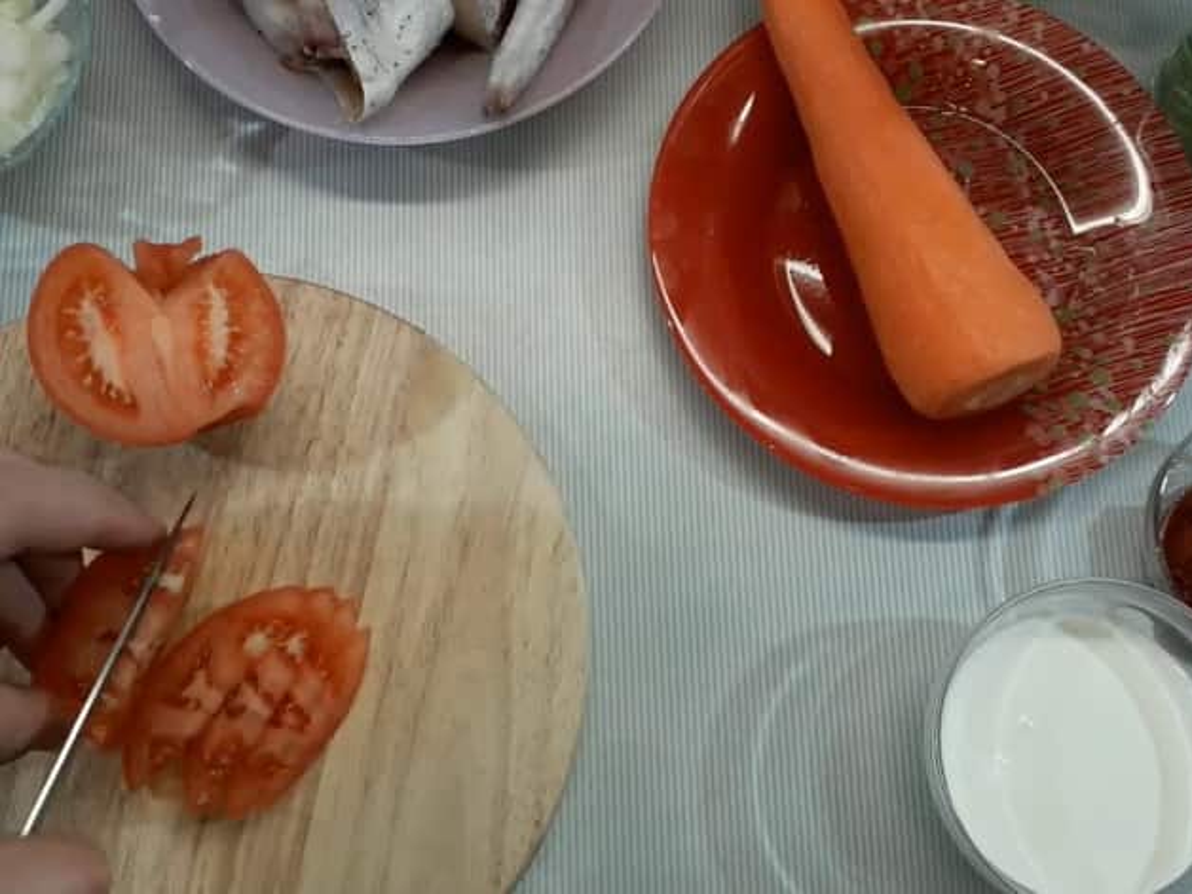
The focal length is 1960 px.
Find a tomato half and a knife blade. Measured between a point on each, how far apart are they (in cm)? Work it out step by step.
Tomato half: at (154, 340), depth ≈ 62.3 cm
Knife blade: at (103, 676), depth ≈ 59.4 cm
Difference across the image ≈ 10.4 cm
Depth difference = 62.3 − 59.4 = 2.9 cm
Total distance = √(difference across the image² + depth difference²) = √(10.4² + 2.9²) = 10.8 cm
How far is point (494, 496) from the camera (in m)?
0.654
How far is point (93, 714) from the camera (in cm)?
60.0
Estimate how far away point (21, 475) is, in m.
0.589
